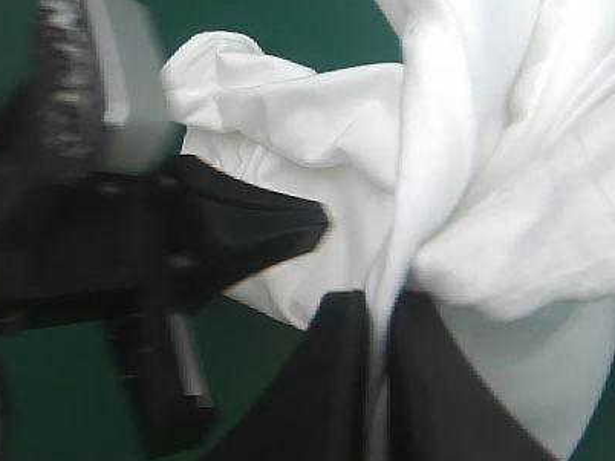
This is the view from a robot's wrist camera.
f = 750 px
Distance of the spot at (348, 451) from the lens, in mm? roughly 84 mm
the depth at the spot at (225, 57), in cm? roughly 46.2 cm
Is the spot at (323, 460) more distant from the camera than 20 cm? nope
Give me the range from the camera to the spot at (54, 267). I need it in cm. roughly 25.5 cm
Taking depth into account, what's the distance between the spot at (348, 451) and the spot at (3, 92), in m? roughly 0.629 m
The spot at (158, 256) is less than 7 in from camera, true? nope
